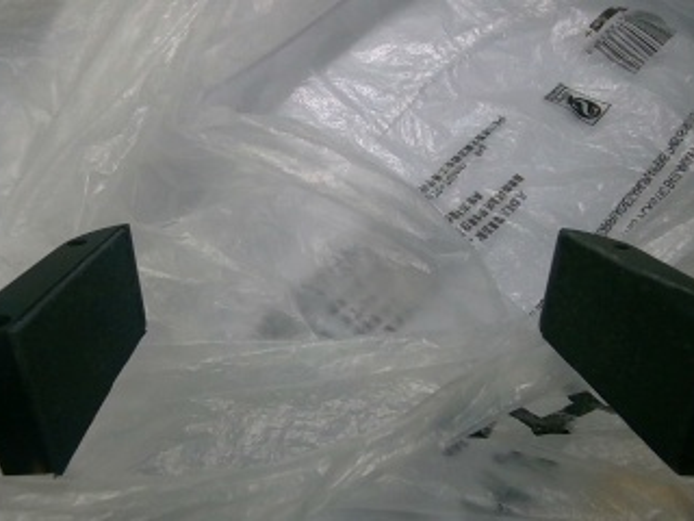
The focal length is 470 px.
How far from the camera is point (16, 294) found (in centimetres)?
6.5

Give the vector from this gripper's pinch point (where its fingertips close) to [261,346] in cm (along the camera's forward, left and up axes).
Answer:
(1.3, 2.4, -2.1)

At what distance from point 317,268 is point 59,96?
116 millimetres

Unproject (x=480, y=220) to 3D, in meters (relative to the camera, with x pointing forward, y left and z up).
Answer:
(0.157, -0.043, 0.013)

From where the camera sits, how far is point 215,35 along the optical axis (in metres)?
0.183

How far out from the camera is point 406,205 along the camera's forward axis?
6.12 inches

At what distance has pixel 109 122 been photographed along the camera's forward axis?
157 millimetres

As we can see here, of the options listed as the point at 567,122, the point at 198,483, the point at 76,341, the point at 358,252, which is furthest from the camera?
the point at 567,122

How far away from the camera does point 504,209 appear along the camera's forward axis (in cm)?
16.1

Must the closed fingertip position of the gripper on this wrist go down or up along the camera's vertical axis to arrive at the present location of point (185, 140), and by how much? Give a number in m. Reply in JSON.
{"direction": "up", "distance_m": 0.042}

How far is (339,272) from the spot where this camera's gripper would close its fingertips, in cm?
2.7

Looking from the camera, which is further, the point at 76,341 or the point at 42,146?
the point at 42,146

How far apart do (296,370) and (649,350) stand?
0.077 meters

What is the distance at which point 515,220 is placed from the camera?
6.27 inches

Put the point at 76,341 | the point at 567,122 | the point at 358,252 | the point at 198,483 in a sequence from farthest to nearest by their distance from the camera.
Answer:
1. the point at 567,122
2. the point at 358,252
3. the point at 198,483
4. the point at 76,341

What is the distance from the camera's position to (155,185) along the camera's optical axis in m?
0.148

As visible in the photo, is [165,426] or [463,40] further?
[463,40]

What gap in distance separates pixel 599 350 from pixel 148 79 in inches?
6.51

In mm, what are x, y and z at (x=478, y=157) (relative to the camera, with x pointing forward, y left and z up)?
(171, -46, 36)

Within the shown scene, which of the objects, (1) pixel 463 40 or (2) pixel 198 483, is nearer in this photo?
(2) pixel 198 483

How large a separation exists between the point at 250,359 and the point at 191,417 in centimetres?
2.0

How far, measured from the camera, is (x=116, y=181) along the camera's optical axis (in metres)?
0.148

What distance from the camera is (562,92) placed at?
0.630 feet

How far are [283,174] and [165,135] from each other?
0.042m

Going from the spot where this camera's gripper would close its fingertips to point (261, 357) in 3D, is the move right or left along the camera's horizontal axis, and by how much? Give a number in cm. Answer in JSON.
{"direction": "left", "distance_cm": 2.3}

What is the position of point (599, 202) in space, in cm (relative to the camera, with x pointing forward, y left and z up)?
(16.9, -8.6, 2.0)

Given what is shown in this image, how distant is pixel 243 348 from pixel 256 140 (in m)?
0.074
